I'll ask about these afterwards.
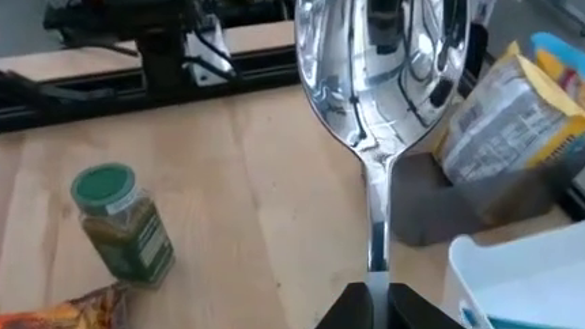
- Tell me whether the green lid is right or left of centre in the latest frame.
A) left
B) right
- A) left
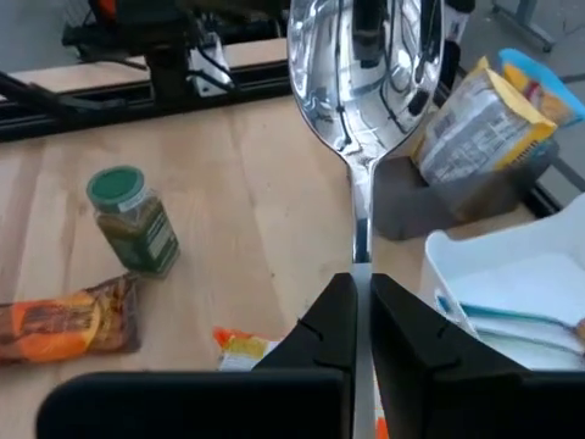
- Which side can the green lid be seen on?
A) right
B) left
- B) left
